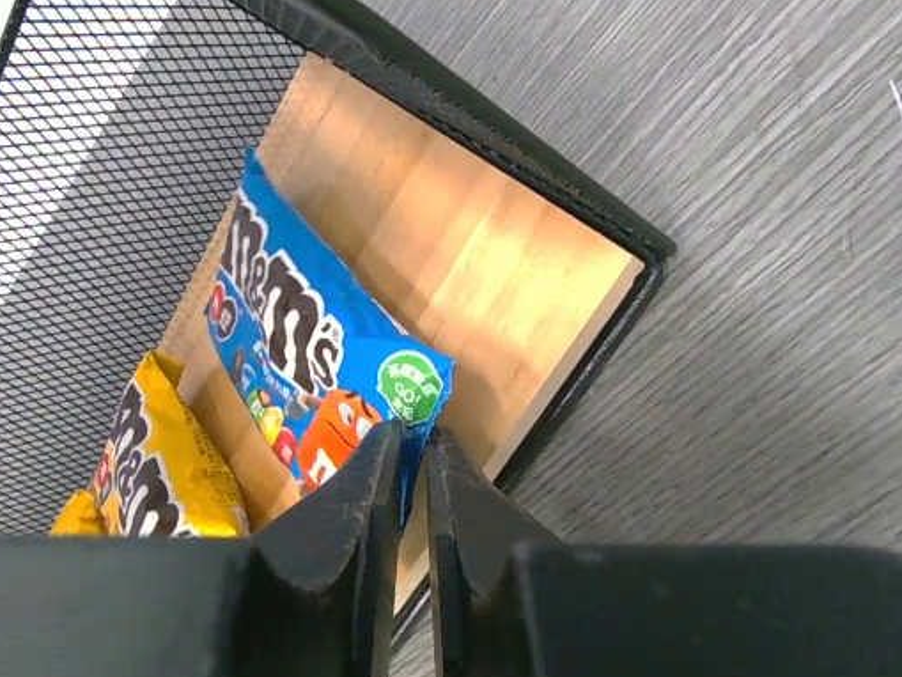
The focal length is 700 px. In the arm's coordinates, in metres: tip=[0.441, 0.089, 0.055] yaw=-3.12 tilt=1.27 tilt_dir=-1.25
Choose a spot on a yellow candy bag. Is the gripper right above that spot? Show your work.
Yellow candy bag: at (162, 479)
Where the gripper would land: (416, 447)
Error right in the picture ≈ -0.097 m
Error up in the picture ≈ -0.002 m
Picture right, in the arm's axes = (cos(yaw), sin(yaw)) = (cos(-3.12), sin(-3.12)) = (-1.000, -0.022)
Picture up, in the arm's axes = (-sin(yaw), cos(yaw)) = (0.022, -1.000)
Move = error right · picture right + error up · picture up = -0.097 · (-1.000, -0.022) + (-0.002) · (0.022, -1.000) = (0.097, 0.004) m
Target = tip + move = (0.441, 0.089) + (0.097, 0.004) = (0.538, 0.093) m
Distance to move = √(0.097² + 0.004²) = 0.097 m
Lined up (within 0.02 m)? 0.097 ≥ 0.02, so no
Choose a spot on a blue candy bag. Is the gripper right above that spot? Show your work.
Blue candy bag: at (323, 367)
Where the gripper would land: (416, 447)
Error right in the picture ≈ -0.031 m
Error up in the picture ≈ 0.023 m
Picture right, in the arm's axes = (cos(yaw), sin(yaw)) = (cos(-3.12), sin(-3.12)) = (-1.000, -0.022)
Picture up, in the arm's axes = (-sin(yaw), cos(yaw)) = (0.022, -1.000)
Move = error right · picture right + error up · picture up = -0.031 · (-1.000, -0.022) + 0.023 · (0.022, -1.000) = (0.032, -0.022) m
Target = tip + move = (0.441, 0.089) + (0.032, -0.022) = (0.473, 0.067) m
Distance to move = √(0.032² + (-0.022)²) = 0.039 m
Lined up (within 0.02 m)? 0.039 ≥ 0.02, so no
